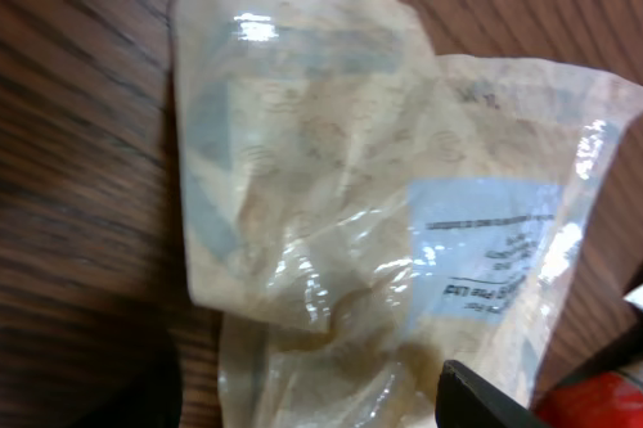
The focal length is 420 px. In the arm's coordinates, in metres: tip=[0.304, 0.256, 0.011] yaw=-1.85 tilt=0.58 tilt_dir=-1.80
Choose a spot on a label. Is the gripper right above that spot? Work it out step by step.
Label: pixel (482, 219)
Where the gripper would land: (285, 360)
Offset right in the image ≈ 0.061 m
Offset up in the image ≈ 0.026 m
Image right, in the arm's axes = (cos(yaw), sin(yaw)) = (cos(-1.85), sin(-1.85)) = (-0.276, -0.961)
Image up, in the arm's axes = (-sin(yaw), cos(yaw)) = (0.961, -0.276)
Move = offset right * image right + offset up * image up = 0.061 * (-0.276, -0.961) + 0.026 * (0.961, -0.276) = (0.008, -0.066) m
Target = tip + move = (0.304, 0.256) + (0.008, -0.066) = (0.312, 0.190) m
Distance to move = sqrt(0.008^2 + (-0.066)^2) = 0.066 m
Lined up (within 0.02 m)? 0.066 >= 0.02, so no
